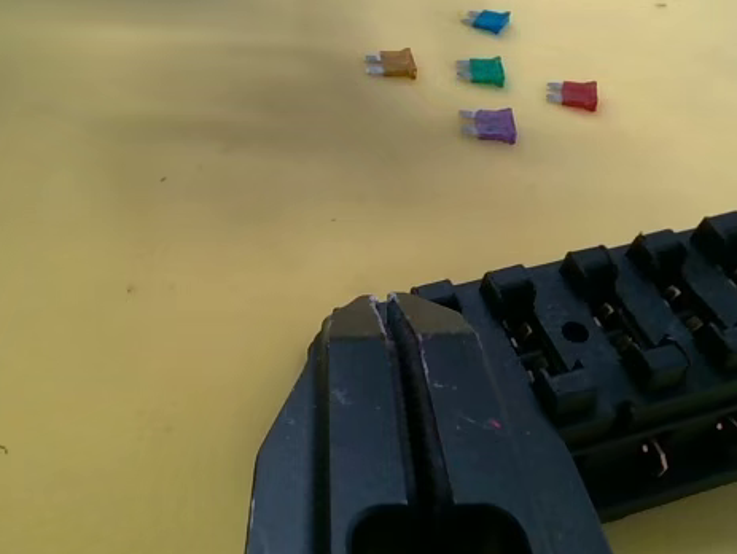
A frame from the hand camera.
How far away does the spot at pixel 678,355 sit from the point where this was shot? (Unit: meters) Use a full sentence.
The spot at pixel 678,355 has a depth from the camera of 0.116 meters.

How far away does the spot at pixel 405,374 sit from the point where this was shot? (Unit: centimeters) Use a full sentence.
The distance between the lens and the spot at pixel 405,374 is 7.5 centimeters.

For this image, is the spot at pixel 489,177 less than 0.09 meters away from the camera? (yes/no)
No

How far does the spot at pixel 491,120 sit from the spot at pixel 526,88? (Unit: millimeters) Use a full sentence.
Measured point to point, the spot at pixel 526,88 and the spot at pixel 491,120 are 37 millimeters apart.

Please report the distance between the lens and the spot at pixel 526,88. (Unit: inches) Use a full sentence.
The distance from the camera to the spot at pixel 526,88 is 9.7 inches.

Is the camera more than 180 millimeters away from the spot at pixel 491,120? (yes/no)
Yes

